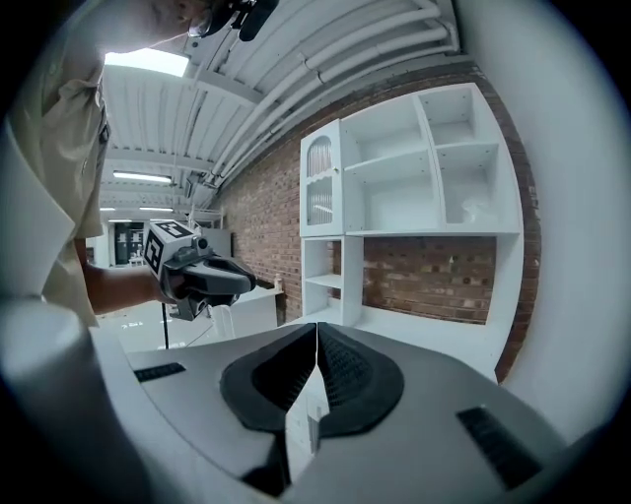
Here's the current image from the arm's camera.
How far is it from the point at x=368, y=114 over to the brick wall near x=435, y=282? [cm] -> 101.1
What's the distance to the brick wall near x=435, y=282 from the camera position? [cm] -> 71.5
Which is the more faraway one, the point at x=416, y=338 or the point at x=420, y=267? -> point at x=420, y=267
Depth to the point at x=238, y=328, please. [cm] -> 117.4
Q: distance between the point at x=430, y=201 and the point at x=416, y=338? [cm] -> 72.3
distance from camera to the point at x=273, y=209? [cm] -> 171.6
